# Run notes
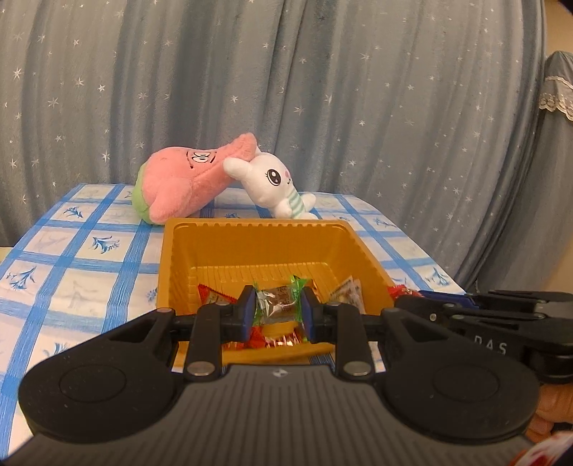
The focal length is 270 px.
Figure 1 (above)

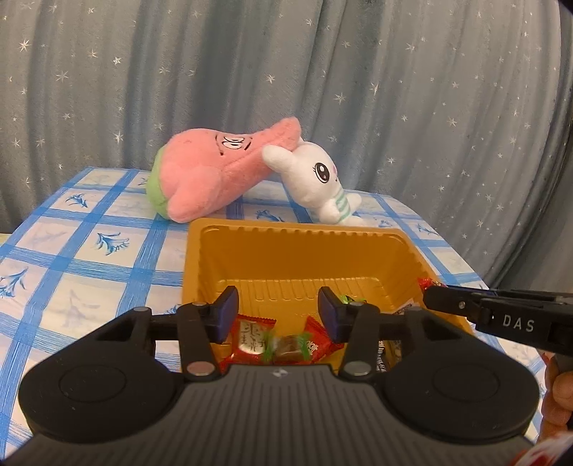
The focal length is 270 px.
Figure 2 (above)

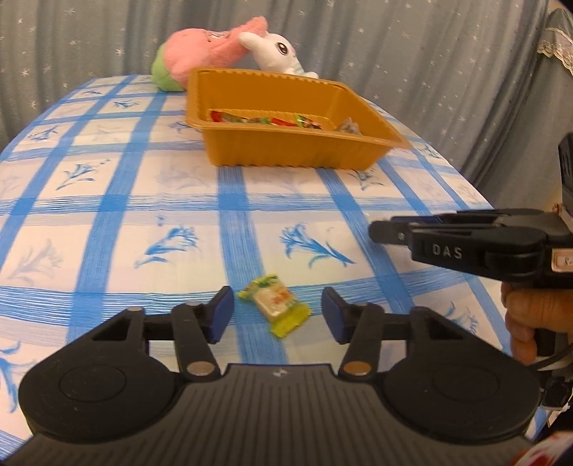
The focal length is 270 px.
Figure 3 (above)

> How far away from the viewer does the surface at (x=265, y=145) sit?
about 0.267 meters
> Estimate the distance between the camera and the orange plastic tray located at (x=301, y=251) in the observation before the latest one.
about 0.299 meters
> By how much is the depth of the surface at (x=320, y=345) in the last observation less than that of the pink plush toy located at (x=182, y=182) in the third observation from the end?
0.240 meters
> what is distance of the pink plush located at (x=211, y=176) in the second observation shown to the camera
about 0.329 meters
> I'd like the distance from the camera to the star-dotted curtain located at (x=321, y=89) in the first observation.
about 0.586 meters
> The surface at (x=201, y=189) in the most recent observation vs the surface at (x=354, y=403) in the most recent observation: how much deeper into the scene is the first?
about 0.201 meters
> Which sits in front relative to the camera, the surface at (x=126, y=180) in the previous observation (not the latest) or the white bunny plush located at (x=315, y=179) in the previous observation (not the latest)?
the white bunny plush located at (x=315, y=179) in the previous observation (not the latest)
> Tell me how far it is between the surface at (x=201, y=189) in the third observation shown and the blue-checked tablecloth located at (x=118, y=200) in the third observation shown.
about 0.082 meters
